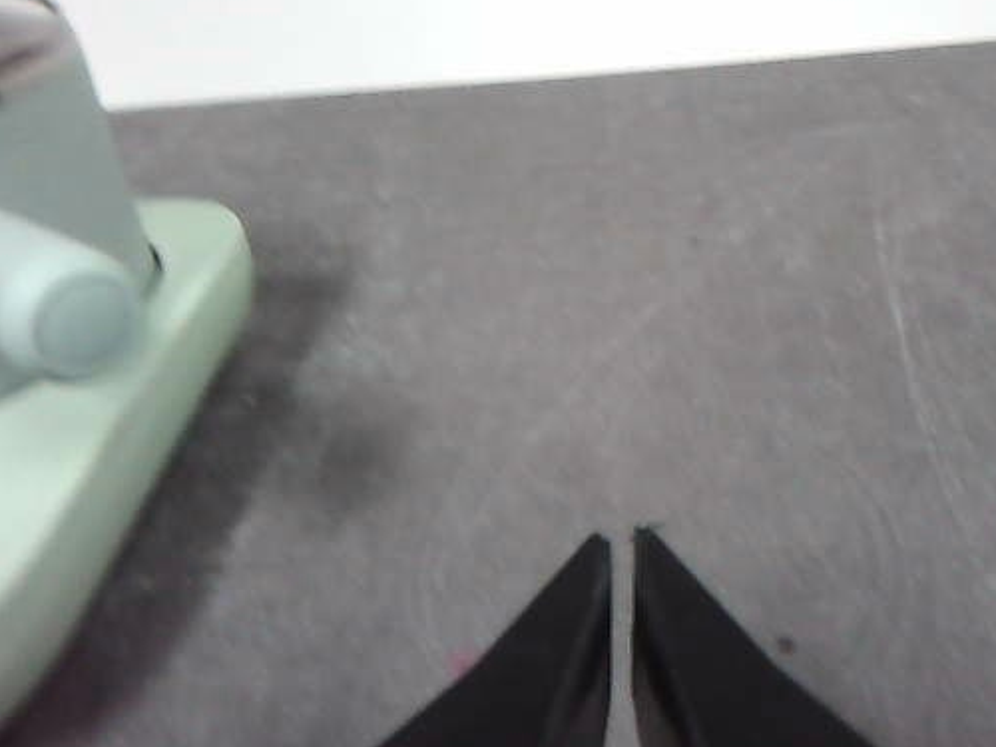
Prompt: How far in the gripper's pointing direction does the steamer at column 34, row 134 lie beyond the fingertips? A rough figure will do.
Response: Estimated 16 centimetres.

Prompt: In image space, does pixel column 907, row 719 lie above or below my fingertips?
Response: In the 2D image, pixel column 907, row 719 is below the fingertips.

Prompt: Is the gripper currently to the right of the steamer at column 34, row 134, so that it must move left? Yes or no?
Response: yes

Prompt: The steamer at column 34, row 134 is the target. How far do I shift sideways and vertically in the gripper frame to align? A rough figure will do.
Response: Move 17 centimetres left and 4 centimetres up.

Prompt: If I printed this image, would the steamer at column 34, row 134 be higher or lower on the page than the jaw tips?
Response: In the image, the steamer at column 34, row 134 appears higher than the jaw tips.

